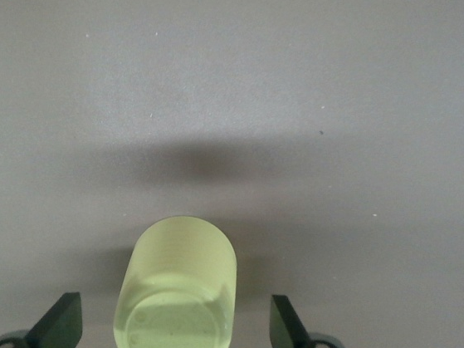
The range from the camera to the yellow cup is 6in.
